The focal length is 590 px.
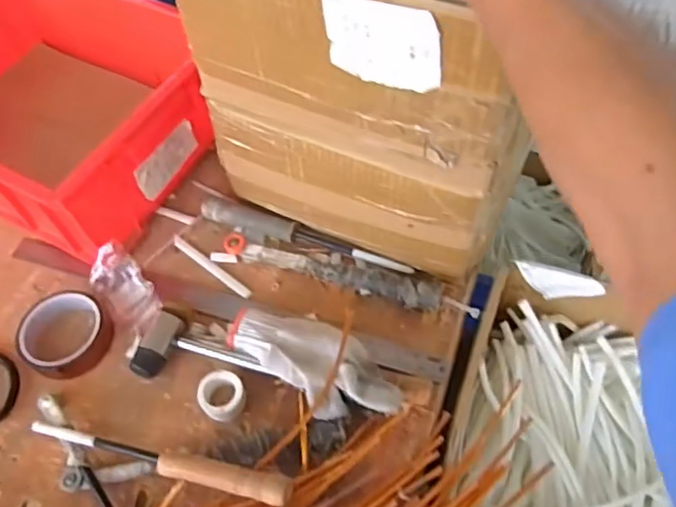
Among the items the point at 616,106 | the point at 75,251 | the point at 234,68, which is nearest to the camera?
the point at 616,106

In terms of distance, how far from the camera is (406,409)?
1.841 ft

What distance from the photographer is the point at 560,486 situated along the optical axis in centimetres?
61.0

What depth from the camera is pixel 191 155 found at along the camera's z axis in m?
0.785

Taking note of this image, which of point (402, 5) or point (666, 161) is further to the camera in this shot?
point (402, 5)

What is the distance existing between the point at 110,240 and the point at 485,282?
17.38 inches

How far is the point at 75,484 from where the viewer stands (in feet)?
1.871

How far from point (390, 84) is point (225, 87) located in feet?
0.639

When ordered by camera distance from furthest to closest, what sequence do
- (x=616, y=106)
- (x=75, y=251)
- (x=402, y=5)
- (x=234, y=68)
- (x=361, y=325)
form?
(x=75, y=251) → (x=361, y=325) → (x=234, y=68) → (x=402, y=5) → (x=616, y=106)

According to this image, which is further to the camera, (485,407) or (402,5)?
(485,407)

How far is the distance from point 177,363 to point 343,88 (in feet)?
1.140

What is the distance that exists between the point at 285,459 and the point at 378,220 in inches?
10.42

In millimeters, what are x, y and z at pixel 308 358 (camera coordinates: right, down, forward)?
(-29, 106, 589)

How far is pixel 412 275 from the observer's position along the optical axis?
0.683 meters

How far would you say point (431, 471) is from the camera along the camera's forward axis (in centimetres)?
56.0

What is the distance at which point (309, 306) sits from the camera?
676 millimetres

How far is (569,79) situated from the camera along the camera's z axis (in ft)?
0.868

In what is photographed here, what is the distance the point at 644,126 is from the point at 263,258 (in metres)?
0.521

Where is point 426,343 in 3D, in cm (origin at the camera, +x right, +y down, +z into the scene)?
(9.7, 9.9, 64.4)

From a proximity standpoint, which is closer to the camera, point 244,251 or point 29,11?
point 244,251

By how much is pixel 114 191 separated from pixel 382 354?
1.158 ft

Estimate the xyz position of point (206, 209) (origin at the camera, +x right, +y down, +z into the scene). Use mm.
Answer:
(-164, -54, 733)

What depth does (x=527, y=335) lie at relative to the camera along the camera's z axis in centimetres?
69.7
